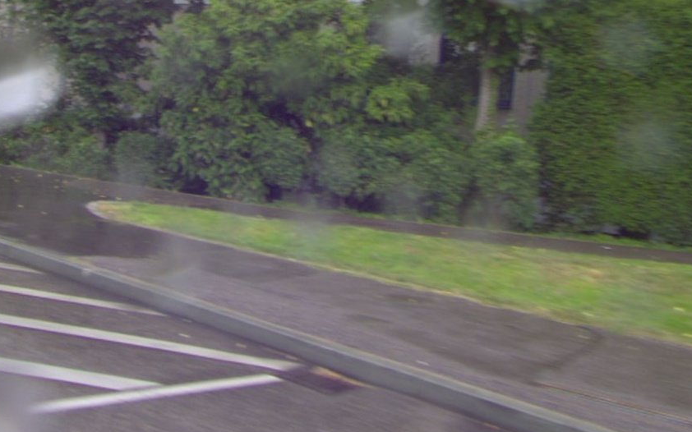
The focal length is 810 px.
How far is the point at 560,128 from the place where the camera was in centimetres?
1416

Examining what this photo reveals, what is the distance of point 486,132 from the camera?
15306 mm

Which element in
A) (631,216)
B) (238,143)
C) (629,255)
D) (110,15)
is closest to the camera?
(629,255)

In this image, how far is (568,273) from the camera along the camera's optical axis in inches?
410

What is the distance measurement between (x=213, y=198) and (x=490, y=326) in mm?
9547

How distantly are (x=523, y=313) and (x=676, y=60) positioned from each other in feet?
21.2

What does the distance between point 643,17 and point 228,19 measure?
7.02 metres

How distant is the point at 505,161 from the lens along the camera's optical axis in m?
14.3

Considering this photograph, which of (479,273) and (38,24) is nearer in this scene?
(479,273)

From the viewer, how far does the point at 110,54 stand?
17.7m

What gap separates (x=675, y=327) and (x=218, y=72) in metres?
9.76

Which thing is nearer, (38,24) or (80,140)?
(80,140)

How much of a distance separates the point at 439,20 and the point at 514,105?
4.52 meters

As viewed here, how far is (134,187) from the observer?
16338 mm

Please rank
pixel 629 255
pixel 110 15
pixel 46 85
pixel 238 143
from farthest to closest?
pixel 46 85
pixel 110 15
pixel 238 143
pixel 629 255

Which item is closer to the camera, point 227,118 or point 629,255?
point 629,255

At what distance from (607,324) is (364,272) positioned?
2665 mm

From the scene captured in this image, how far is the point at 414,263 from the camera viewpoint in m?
10.4

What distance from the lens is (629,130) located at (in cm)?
1356

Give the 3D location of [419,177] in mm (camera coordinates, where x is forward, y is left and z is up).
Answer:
(14659, -1234, 668)

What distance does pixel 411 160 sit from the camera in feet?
49.3

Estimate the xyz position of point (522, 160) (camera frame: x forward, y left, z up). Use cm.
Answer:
(1402, -282, 91)

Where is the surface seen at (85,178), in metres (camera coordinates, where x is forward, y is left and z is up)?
(17.18, 5.72, 0.75)
